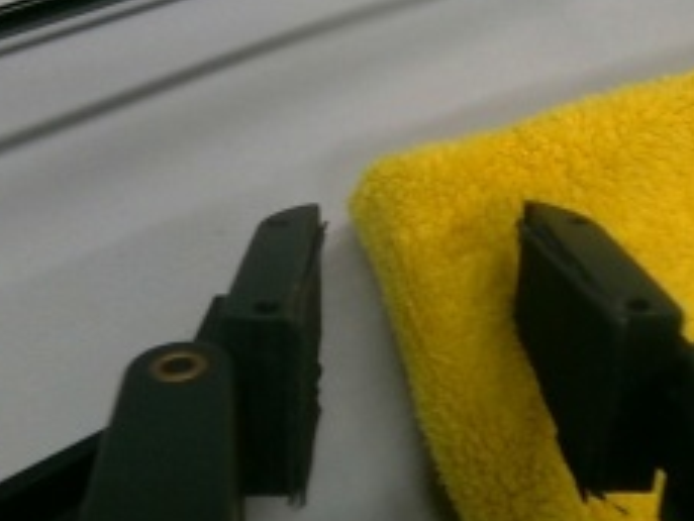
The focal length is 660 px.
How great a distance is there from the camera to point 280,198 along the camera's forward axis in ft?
0.41

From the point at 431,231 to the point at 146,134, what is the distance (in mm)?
62

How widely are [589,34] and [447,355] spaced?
0.10 metres

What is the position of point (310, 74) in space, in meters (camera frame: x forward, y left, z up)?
(0.137, 0.008, 0.039)

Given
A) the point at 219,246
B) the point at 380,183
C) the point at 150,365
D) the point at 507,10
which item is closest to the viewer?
the point at 150,365

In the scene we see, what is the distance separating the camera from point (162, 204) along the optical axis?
0.12 m

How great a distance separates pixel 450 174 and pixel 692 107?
5.3 centimetres

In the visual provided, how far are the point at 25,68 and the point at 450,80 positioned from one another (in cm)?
8.7

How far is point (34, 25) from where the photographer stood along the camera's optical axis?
0.428 feet

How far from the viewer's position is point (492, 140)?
10.7cm

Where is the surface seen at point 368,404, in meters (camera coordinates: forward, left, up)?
(0.114, -0.004, -0.024)

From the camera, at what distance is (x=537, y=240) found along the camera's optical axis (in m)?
0.09

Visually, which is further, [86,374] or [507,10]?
[507,10]

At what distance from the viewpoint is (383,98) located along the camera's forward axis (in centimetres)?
13.8

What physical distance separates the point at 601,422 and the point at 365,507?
0.05m

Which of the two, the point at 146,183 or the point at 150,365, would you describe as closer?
the point at 150,365

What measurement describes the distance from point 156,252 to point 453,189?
54 mm

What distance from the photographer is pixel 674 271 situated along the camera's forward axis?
10.8cm

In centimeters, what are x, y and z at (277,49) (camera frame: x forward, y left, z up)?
(13.8, 1.5, 4.5)

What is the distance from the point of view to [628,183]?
11.1cm

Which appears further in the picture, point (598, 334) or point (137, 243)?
point (137, 243)

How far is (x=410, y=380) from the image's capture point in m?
0.10

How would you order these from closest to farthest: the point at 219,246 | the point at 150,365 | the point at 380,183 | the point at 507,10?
the point at 150,365
the point at 380,183
the point at 219,246
the point at 507,10
